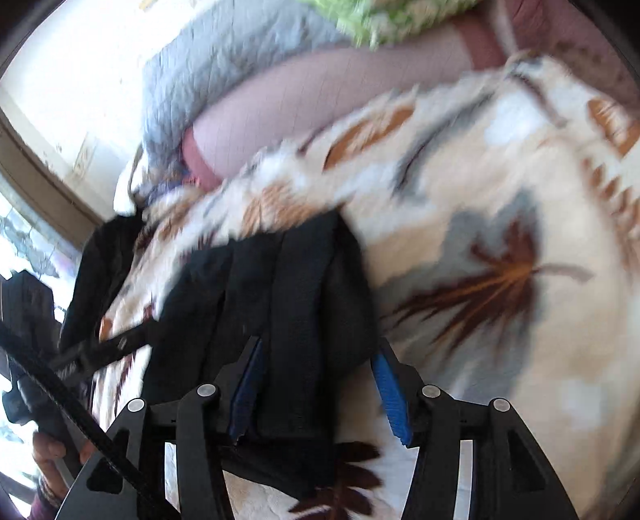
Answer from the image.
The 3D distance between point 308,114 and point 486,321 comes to 46 cm.
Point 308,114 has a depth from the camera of 43 cm.
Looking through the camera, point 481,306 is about 12 cm away.
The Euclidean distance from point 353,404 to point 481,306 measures 9 cm.
